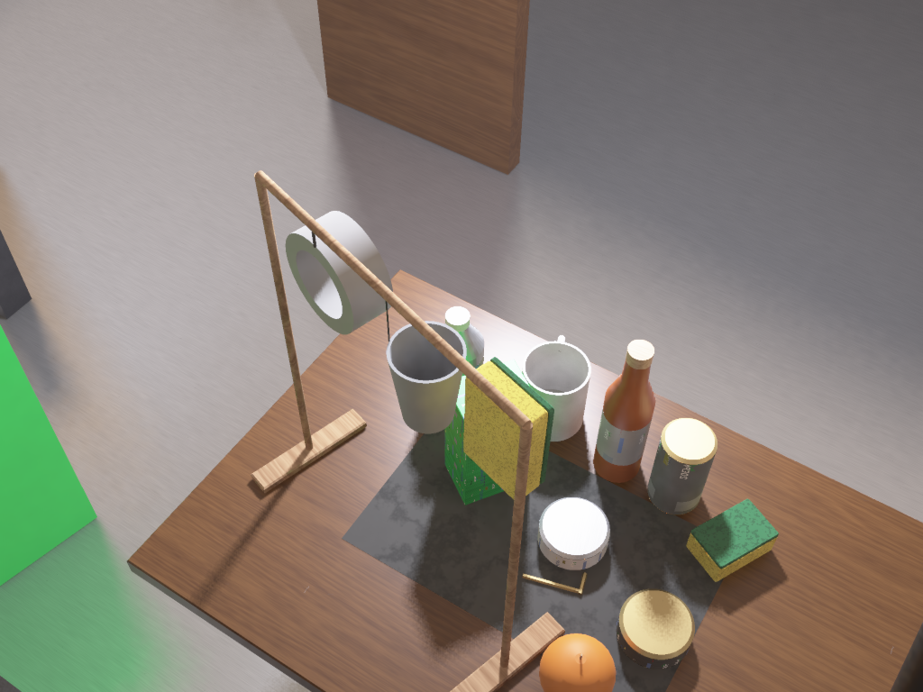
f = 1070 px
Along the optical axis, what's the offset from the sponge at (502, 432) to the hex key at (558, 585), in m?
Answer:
Approx. 0.4m.
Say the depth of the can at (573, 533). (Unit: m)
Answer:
Approx. 1.3m.
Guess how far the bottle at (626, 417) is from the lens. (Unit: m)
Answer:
Approx. 1.2m.
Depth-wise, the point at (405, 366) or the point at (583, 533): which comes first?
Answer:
The point at (405, 366).
